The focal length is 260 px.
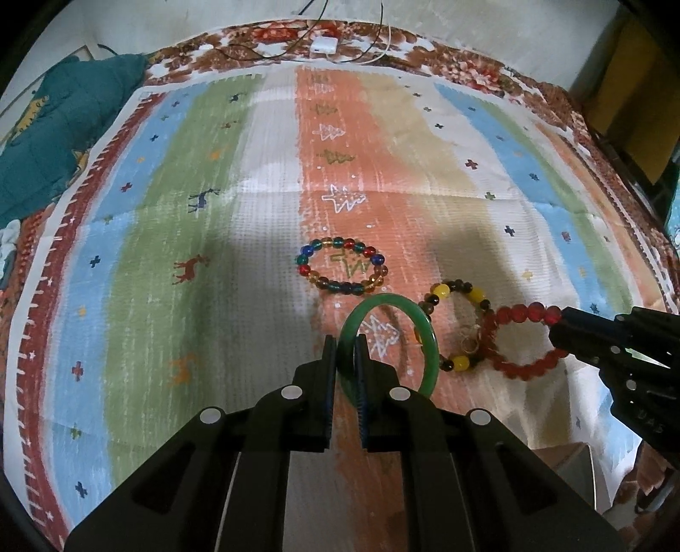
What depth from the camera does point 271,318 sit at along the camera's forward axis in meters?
0.182

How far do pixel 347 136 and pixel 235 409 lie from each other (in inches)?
12.76

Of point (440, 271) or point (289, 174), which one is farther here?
point (289, 174)

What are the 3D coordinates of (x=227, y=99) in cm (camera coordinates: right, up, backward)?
(-20.0, 31.0, -33.4)

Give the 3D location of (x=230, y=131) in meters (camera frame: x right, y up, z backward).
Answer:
(-0.154, 0.202, -0.287)

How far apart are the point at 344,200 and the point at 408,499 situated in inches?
9.48

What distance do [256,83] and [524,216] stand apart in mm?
500

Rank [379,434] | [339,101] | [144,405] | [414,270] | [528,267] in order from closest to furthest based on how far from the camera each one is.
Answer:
[379,434] → [144,405] → [414,270] → [528,267] → [339,101]

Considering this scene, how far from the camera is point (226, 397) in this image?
150 millimetres

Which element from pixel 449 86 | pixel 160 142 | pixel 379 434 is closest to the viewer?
pixel 379 434

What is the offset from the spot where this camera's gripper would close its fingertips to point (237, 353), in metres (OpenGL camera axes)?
(-0.074, -0.016, -0.036)

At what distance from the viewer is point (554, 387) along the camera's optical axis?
0.569ft

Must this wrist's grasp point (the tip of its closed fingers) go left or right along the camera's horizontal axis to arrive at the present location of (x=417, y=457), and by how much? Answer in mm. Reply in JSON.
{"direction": "right", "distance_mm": 18}

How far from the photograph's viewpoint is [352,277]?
207 millimetres

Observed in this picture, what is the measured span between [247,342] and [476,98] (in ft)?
2.374

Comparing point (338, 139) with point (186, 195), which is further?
point (338, 139)

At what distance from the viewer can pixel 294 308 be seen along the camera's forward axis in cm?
18.9

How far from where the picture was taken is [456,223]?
0.829ft

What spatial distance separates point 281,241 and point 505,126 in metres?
0.566

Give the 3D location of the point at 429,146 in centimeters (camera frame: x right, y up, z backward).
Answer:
(12.0, 19.0, -32.0)

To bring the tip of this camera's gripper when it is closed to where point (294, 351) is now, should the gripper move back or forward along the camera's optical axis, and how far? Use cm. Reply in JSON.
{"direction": "forward", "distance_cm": 4.3}

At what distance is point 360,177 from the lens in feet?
0.871

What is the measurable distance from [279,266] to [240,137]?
0.207m

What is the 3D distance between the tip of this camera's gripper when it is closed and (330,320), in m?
0.059

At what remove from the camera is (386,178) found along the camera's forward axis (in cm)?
27.1

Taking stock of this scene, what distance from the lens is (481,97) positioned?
1.629 feet

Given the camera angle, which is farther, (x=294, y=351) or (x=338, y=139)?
(x=338, y=139)
